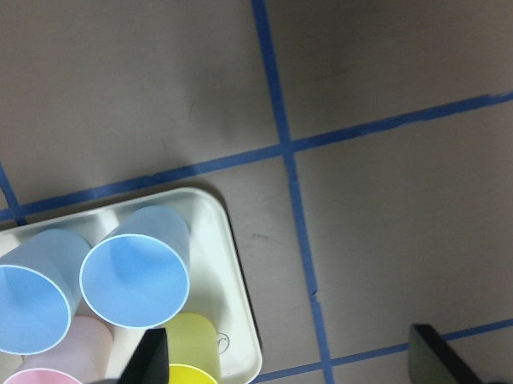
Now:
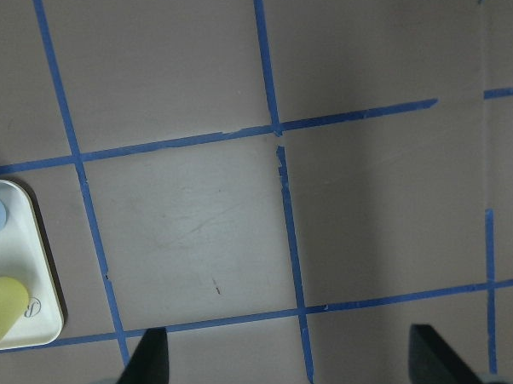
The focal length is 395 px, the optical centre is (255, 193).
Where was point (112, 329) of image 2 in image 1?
[317, 359]
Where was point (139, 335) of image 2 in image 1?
[349, 362]
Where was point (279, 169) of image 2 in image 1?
out of view
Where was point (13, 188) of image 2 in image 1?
[198, 197]
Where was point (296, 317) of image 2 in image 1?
out of view
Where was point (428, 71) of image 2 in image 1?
out of view
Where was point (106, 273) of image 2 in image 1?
[314, 293]
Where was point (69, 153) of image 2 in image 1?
[276, 142]
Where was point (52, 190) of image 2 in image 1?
[249, 193]
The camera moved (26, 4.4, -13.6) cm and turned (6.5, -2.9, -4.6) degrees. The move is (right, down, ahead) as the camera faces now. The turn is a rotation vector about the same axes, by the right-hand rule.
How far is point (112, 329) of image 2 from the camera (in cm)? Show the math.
Match in image 1: (317, 359)
Lens distortion: small
Corrected for the turn = (317, 359) rotated by (-6.5, 2.9, 4.6) degrees = (326, 422)
Parallax in x = 326 - 112 = 214 px
Pixels from centre = 326 - 255 = 71 px
Depth = (focal length × move right - pixels from centre × move ahead) / parallax = (395 × 26 - 71 × (-13.6)) / 214 = (10270 - (-965.6)) / 214 = 11235.6 / 214 = 52.5 cm
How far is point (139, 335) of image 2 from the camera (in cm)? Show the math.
Match in image 1: (349, 362)
Lens distortion: small
Corrected for the turn = (349, 362) rotated by (-6.5, 2.9, 4.6) degrees = (360, 429)
Parallax in x = 360 - 139 = 221 px
Pixels from centre = 360 - 255 = 105 px
Depth = (focal length × move right - pixels from centre × move ahead) / parallax = (395 × 26 - 105 × (-13.6)) / 221 = (10270 - (-1428)) / 221 = 11698 / 221 = 52.9 cm
